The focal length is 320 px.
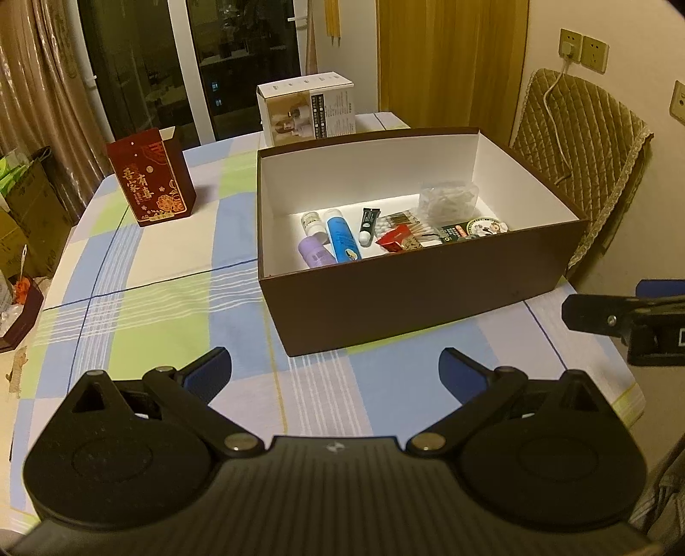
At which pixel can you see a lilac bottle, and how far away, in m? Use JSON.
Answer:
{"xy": [314, 252], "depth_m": 0.383}

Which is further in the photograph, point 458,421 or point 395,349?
point 395,349

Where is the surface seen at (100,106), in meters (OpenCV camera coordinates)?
(-1.342, -0.953, 1.264)

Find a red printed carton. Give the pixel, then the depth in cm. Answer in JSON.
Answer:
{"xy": [152, 180], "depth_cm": 44.1}

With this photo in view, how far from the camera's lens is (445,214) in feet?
1.398

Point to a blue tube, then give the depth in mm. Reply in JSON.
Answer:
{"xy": [341, 239], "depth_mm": 396}

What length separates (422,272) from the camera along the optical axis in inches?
10.26

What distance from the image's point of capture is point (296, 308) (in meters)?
0.262

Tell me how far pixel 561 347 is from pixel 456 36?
2.646 feet

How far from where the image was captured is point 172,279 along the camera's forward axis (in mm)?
410

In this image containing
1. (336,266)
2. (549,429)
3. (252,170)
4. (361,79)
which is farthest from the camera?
(361,79)

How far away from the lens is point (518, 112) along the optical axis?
0.836 meters

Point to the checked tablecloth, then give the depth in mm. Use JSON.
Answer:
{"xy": [162, 308], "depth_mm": 374}

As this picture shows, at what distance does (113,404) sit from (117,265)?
0.484 meters

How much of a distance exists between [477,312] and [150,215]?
0.527m

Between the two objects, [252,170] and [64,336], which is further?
[252,170]

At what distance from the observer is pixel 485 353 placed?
0.991 feet

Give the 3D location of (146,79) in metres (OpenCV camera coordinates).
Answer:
(-1.075, -1.105, 1.329)

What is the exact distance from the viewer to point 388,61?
67.4 centimetres

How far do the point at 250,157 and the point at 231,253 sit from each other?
0.298 metres

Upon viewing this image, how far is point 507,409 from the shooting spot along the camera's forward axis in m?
0.073
